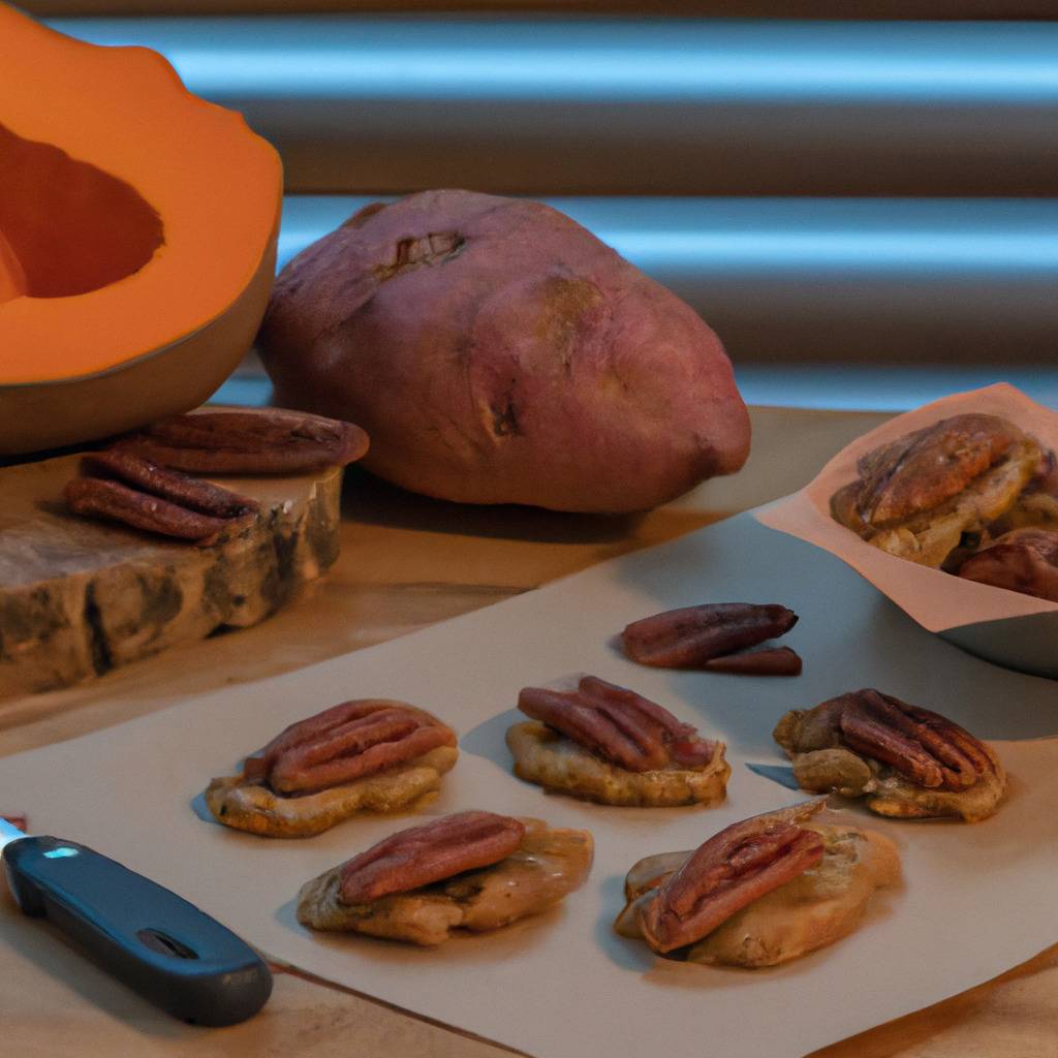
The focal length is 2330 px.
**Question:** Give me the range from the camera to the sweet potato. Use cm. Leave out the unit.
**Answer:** 46.1

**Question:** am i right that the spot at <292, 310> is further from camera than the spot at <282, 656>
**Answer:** Yes.

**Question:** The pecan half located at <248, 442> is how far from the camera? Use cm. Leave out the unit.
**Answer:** 44.8

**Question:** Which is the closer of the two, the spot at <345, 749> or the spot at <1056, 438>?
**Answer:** spot at <345, 749>

